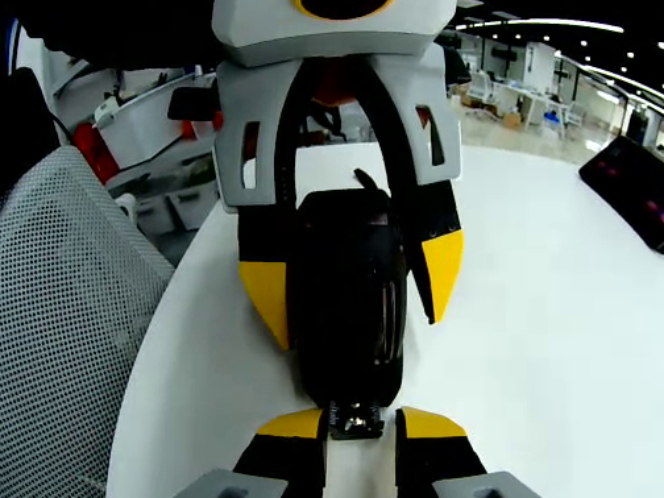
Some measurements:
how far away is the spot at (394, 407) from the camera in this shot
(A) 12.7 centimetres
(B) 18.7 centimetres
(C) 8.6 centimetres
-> A
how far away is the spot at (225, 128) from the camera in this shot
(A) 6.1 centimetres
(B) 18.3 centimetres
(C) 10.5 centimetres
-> C
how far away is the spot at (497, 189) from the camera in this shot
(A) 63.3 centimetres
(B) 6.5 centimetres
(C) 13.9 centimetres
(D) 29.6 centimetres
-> D
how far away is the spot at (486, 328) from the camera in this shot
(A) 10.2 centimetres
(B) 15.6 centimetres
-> B
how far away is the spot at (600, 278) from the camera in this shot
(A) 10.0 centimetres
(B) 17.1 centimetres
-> B
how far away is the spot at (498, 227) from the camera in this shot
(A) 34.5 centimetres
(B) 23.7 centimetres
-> B
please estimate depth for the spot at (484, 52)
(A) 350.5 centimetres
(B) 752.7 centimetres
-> A
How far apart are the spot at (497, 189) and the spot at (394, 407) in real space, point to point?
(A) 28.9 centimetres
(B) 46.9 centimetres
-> A
